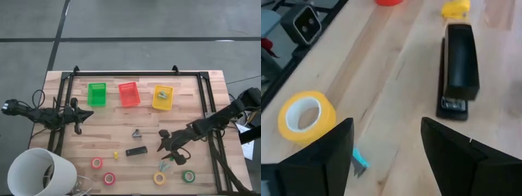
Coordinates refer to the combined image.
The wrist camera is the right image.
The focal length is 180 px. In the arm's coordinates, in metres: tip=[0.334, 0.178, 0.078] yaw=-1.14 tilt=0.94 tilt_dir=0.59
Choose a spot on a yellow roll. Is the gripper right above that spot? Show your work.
Yellow roll: pixel (307, 115)
Spot straight below the gripper: (402, 159)
Error right in the picture ≈ -0.116 m
Error up in the picture ≈ 0.058 m
Picture right, in the arm's axes = (cos(yaw), sin(yaw)) = (cos(-1.14), sin(-1.14)) = (0.418, -0.909)
Picture up, in the arm's axes = (-sin(yaw), cos(yaw)) = (0.909, 0.418)
Move = error right × picture right + error up × picture up = -0.116 × (0.418, -0.909) + 0.058 × (0.909, 0.418) = (0.004, 0.130) m
Goal = tip + move = (0.334, 0.178) + (0.004, 0.130) = (0.338, 0.308) m
Distance to move = √(0.004² + 0.130²) = 0.130 m
Lined up (within 0.02 m)? 0.130 ≥ 0.02, so no
